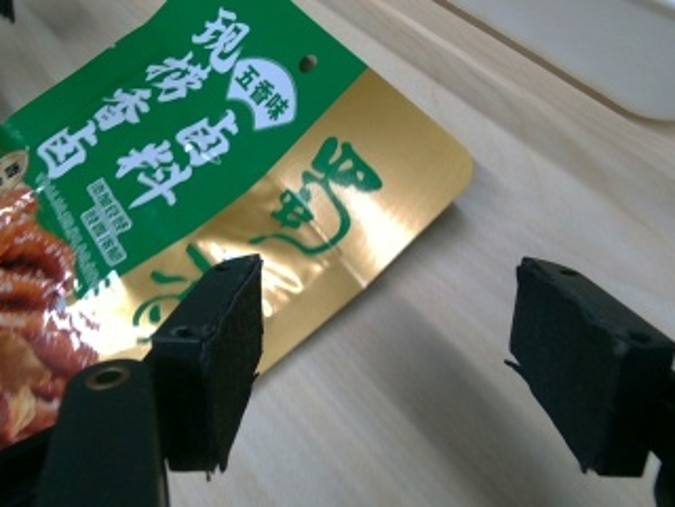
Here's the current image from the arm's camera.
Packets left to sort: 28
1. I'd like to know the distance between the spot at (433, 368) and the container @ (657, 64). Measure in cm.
Approx. 10.8 cm
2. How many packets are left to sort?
There are 28 packets left to sort.
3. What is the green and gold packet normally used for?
It is normally used to hold seasoning for cooking braised food.
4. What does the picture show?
A green and gold food packet with Chinese writing lies on a pale wood-grain surface, with black gripper jaws in front and the edge of a white object at the top right.
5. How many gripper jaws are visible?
Two gripper jaws are visible.
